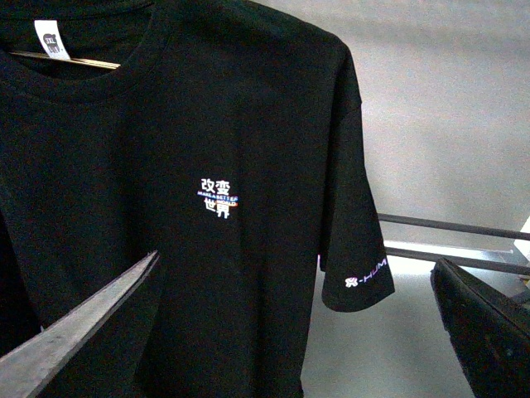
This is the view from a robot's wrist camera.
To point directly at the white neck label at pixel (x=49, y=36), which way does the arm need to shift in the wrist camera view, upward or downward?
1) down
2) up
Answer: 2
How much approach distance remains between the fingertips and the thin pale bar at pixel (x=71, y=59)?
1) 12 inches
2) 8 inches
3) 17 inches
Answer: 2
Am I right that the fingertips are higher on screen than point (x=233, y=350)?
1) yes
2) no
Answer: 1
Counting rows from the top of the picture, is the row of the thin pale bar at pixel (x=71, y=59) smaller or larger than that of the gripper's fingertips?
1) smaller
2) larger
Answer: 1
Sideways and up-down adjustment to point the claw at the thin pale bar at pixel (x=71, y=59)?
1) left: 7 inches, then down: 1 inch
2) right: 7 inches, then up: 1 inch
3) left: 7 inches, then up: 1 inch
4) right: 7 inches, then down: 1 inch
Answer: 3
